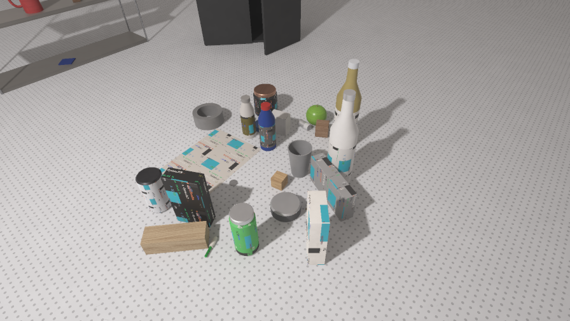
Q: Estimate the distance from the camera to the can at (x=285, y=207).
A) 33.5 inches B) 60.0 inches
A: A) 33.5 inches
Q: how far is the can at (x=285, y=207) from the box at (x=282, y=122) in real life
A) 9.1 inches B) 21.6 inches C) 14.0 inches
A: C) 14.0 inches
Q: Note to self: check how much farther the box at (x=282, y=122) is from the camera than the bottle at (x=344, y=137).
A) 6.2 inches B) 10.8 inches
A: B) 10.8 inches
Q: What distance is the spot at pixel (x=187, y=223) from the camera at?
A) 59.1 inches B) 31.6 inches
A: B) 31.6 inches
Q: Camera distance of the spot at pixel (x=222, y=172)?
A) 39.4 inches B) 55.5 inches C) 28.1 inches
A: A) 39.4 inches
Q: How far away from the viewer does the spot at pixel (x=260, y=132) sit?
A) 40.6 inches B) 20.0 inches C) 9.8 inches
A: A) 40.6 inches
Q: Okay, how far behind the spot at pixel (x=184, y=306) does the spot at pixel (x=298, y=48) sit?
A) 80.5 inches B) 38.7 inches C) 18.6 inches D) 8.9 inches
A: B) 38.7 inches
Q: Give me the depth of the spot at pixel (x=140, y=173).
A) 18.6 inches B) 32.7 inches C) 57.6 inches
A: B) 32.7 inches
